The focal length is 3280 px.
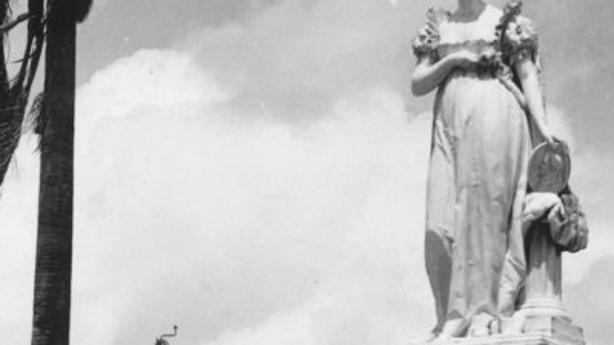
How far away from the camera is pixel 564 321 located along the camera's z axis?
70.0 ft

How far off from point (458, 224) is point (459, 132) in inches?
24.9

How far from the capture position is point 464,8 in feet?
72.3

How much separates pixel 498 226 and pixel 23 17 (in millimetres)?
5709

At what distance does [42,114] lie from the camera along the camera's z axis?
25.3m

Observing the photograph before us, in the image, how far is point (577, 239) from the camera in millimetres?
21579

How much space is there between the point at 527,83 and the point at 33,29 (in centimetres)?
541

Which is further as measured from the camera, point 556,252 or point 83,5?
point 83,5

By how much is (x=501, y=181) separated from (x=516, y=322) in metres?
0.98

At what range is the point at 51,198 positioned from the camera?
24961 mm

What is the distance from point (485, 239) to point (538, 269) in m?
0.41

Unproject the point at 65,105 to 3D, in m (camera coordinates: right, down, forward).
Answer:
(-1.85, -0.52, 25.20)

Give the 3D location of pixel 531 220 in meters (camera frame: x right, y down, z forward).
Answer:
(1.48, 0.31, 21.46)

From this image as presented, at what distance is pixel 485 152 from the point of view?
21568 millimetres

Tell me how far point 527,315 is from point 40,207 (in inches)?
202

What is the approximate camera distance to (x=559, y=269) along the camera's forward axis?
71.0 feet

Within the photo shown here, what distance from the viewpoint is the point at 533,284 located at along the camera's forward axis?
70.6 ft

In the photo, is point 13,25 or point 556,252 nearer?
point 556,252

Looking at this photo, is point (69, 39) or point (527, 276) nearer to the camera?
point (527, 276)

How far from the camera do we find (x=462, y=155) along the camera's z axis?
71.0ft

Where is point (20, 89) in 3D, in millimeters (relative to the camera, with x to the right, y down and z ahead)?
(-2260, -655, 25959)
